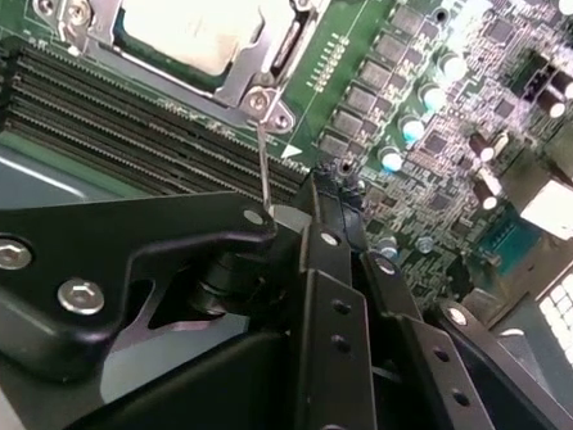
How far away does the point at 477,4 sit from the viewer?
0.177 m

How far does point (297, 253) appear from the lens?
114 mm

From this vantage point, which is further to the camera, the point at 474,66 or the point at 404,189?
the point at 404,189

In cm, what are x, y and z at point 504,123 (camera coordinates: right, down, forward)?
(8.4, -3.5, 19.8)

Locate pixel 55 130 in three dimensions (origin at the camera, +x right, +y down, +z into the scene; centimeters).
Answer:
(-9.2, -3.4, 20.5)

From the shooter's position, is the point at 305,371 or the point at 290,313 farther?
the point at 290,313

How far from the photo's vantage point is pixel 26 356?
0.067 metres

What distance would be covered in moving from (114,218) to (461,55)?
14.6 cm

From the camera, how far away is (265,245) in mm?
109

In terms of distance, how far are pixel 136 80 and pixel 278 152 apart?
6.0 centimetres

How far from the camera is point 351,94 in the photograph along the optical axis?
0.188m

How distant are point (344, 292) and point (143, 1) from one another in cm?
13.1

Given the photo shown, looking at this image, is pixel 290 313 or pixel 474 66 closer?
pixel 290 313

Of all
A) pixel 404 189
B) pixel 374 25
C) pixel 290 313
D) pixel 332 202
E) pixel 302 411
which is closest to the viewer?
pixel 302 411

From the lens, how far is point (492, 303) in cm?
21.0

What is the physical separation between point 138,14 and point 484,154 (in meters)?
0.134

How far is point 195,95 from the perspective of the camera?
7.67 inches

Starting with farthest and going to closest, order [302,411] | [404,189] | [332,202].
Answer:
[404,189] > [332,202] > [302,411]

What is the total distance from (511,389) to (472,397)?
0.81 inches

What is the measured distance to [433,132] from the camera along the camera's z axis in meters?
0.201

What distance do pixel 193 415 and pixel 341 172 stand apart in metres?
0.156

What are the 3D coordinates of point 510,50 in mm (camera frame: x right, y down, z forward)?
(80, -59, 184)

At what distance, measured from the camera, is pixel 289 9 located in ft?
0.574
